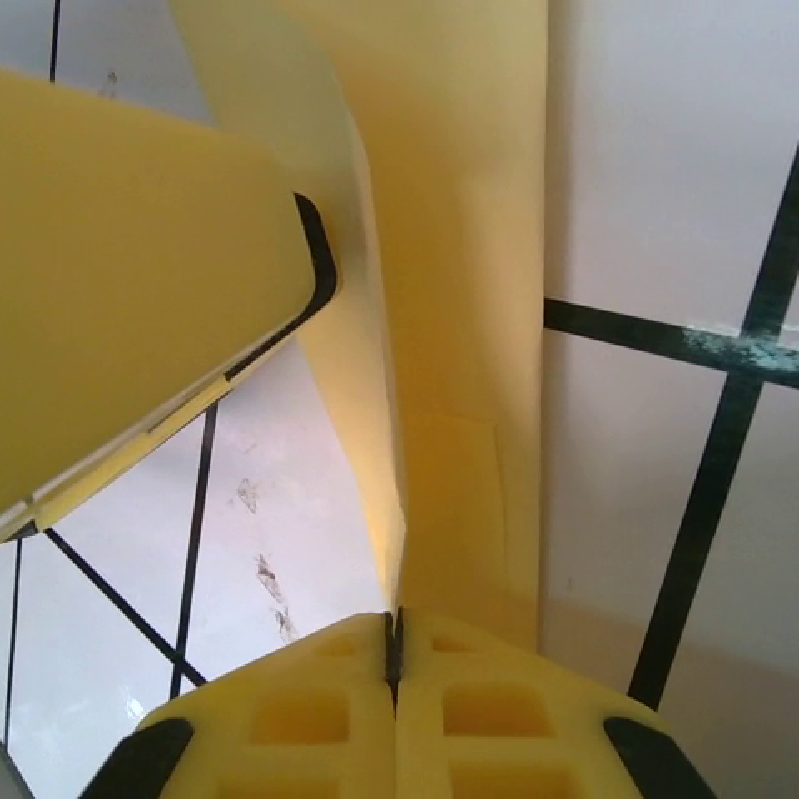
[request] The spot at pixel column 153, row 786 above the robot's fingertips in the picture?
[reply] No.
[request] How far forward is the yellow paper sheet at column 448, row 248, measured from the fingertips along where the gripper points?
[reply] 29mm.
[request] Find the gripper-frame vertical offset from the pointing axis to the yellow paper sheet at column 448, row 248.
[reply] Up by 50mm.
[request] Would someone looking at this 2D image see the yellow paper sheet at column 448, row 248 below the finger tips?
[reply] No.
